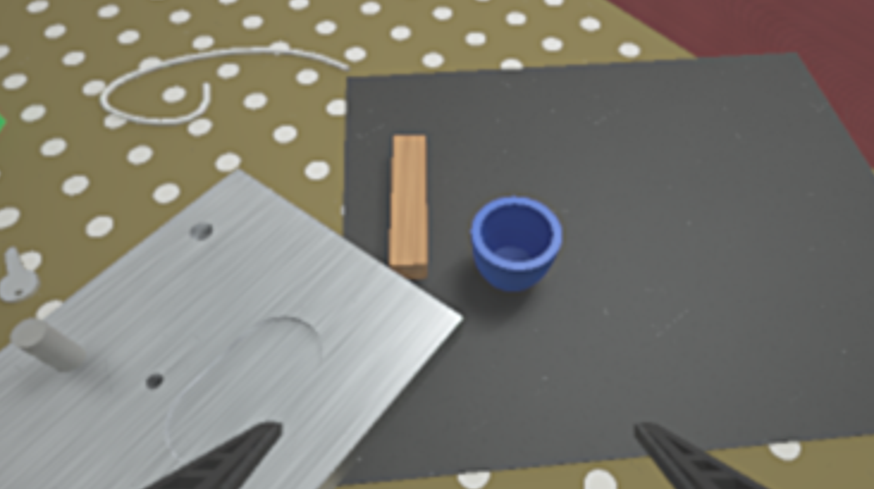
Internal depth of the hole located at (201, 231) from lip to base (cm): 0.9 cm
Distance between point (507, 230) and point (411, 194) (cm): 6.2 cm
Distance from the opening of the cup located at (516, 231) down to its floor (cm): 3.3 cm
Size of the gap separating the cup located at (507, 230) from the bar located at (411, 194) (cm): 2.7 cm
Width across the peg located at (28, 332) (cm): 1.5 cm
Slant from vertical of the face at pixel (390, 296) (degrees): 90°
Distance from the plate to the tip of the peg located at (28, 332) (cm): 2.9 cm
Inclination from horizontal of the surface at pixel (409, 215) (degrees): 0°
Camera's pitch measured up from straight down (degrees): 36°
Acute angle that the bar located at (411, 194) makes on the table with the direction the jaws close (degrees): 88°
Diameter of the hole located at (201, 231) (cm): 1.3 cm
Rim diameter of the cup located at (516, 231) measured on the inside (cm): 3.9 cm
